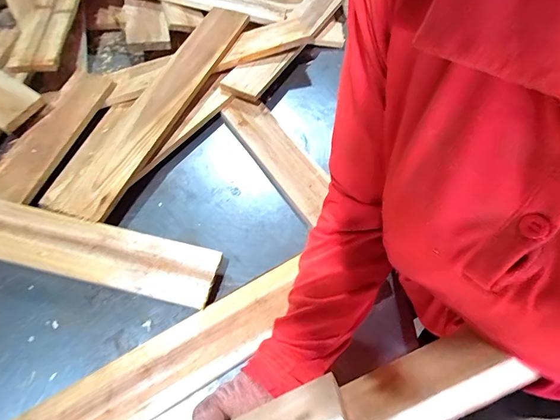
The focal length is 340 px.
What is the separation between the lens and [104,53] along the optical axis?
750 mm

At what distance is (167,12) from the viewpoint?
27.31 inches

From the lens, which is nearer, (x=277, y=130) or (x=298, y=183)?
(x=298, y=183)

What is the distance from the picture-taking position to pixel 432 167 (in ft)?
0.64

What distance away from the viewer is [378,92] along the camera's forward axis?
0.770 ft

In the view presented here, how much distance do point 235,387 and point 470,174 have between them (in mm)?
264

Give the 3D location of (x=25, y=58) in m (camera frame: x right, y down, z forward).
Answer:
(-0.450, -0.268, 0.598)

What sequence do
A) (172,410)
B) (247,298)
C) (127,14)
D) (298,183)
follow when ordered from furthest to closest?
(127,14), (298,183), (247,298), (172,410)

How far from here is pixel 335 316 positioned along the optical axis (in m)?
0.33

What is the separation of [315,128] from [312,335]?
419 mm

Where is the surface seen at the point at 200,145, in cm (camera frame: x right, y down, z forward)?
(-14.5, -11.8, 62.0)

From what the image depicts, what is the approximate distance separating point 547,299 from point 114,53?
877 mm

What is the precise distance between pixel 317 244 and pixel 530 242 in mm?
195

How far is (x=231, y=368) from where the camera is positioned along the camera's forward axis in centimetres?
40.5

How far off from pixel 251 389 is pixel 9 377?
321mm

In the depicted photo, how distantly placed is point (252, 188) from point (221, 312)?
216mm

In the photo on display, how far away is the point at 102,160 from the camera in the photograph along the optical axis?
0.53m

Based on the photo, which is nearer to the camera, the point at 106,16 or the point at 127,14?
the point at 127,14

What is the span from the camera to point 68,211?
48.6 cm

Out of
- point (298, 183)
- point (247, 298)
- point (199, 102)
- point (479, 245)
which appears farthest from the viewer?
point (199, 102)

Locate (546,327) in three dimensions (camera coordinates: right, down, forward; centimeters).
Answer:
(13.7, 6.1, 17.6)

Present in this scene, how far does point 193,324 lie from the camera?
429 millimetres

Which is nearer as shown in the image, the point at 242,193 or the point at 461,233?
the point at 461,233
